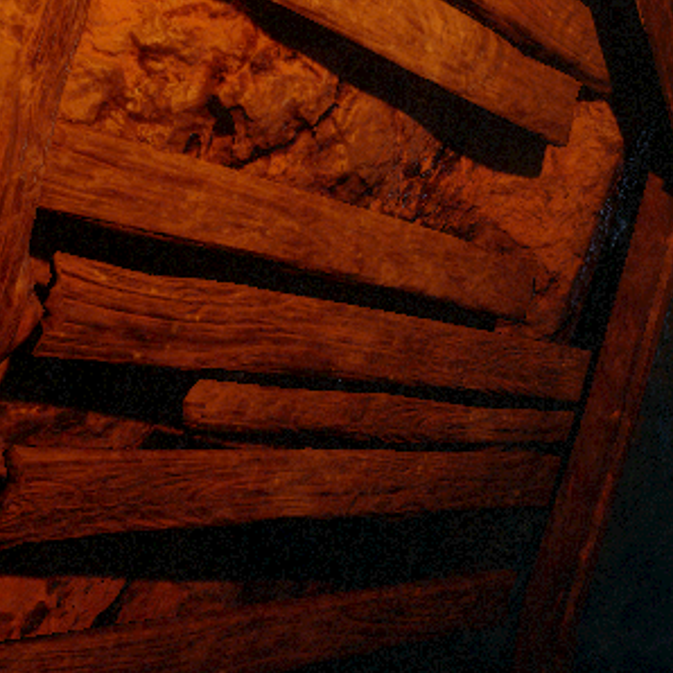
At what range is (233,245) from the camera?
199 centimetres

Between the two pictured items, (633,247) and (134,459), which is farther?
(633,247)

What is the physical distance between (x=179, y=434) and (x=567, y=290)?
1906 mm

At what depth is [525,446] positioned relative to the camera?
3844mm

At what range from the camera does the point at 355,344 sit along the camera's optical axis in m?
2.37

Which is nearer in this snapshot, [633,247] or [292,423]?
[292,423]

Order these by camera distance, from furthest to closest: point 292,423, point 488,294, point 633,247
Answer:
point 633,247 > point 488,294 > point 292,423

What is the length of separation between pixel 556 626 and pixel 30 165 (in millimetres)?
2758

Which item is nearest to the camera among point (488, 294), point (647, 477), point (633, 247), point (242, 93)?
point (242, 93)

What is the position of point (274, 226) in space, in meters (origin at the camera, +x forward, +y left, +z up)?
(2.05, 0.18, 0.32)

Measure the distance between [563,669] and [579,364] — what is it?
1.27 m

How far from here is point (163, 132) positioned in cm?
201

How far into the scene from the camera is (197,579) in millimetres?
2710

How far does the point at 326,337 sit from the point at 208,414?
1.44ft

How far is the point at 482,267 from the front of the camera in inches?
104

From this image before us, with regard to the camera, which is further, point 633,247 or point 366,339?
point 633,247

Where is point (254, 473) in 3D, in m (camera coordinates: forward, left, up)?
(2.25, 0.25, -0.41)

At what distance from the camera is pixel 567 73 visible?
8.93 feet

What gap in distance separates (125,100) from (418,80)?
1071 millimetres

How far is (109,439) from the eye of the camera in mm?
2234

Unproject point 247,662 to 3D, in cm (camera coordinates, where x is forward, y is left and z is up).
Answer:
(241, 28, -103)

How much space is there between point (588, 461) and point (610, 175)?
124 centimetres

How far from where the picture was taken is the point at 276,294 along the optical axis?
215cm
